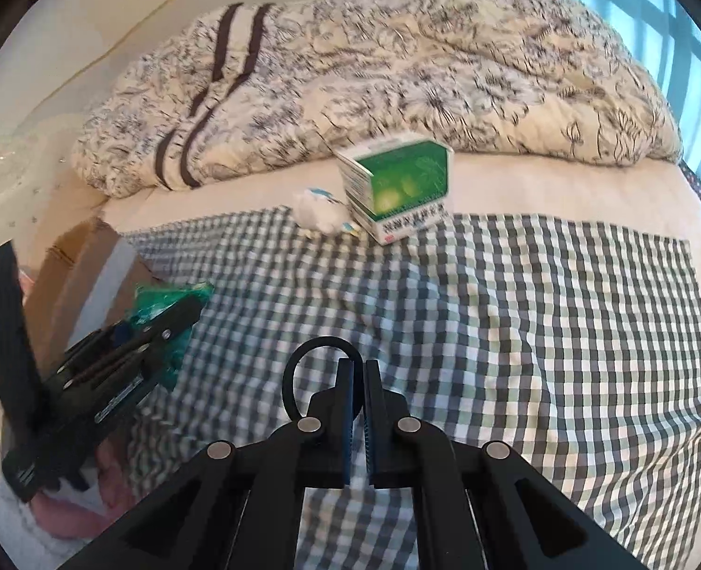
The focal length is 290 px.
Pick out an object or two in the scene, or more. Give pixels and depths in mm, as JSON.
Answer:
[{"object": "green-and-white cardboard carton", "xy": [397, 187], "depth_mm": 237}, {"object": "flowered quilt", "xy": [404, 72], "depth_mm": 360}]

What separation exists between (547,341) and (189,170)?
1.999 ft

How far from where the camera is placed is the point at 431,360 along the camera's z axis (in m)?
0.214

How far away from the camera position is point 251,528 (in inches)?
1.56

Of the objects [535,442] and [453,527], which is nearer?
[453,527]

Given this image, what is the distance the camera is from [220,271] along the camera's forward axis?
331mm

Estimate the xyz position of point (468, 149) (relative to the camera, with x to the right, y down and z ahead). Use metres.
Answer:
(0.157, -0.182, 0.333)

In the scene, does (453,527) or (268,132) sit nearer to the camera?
(453,527)

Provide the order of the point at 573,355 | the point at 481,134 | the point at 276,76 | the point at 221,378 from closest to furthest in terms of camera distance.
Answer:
the point at 573,355 < the point at 221,378 < the point at 481,134 < the point at 276,76

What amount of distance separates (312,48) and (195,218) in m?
0.479

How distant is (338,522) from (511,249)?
11.05 inches

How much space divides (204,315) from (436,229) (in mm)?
269

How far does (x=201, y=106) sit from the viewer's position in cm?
52.4

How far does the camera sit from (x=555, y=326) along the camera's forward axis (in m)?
0.200

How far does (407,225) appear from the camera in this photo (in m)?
0.268

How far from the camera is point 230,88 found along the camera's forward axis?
52.6 centimetres

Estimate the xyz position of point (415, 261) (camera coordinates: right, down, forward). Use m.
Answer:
(0.060, -0.022, 0.265)

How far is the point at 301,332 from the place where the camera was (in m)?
0.259
